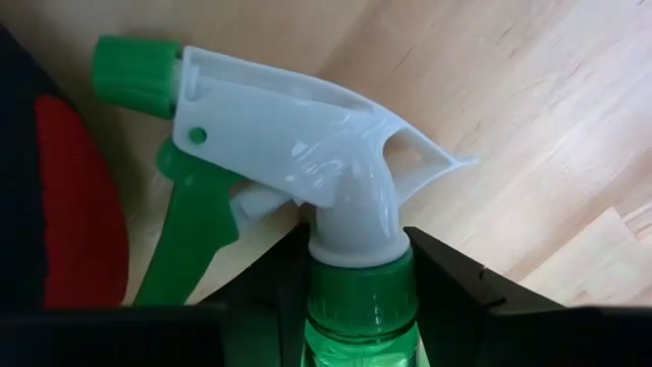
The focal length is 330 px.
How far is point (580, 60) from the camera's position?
3.95 inches

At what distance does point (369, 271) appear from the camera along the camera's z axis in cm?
8.3

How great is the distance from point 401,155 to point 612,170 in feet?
0.306

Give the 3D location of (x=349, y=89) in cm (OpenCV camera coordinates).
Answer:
(0.6, -2.6, 8.7)

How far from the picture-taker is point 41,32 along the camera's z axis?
0.216ft

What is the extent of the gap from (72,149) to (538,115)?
133mm

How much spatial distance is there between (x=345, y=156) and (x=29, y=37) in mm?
70

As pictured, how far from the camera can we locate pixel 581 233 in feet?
0.478

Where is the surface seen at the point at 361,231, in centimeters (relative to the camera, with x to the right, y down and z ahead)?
(0.8, 1.2, 8.5)

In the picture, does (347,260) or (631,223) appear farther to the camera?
(631,223)

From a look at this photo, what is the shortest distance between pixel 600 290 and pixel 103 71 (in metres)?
0.236

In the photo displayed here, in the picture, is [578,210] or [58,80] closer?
[58,80]

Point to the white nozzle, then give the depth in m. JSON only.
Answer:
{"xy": [296, 144], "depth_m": 0.079}

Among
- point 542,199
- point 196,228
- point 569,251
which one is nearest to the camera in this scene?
point 196,228

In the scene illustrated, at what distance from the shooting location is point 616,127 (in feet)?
0.388

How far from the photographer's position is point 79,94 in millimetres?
76

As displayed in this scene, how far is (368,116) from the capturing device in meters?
0.081

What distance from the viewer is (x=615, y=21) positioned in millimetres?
97
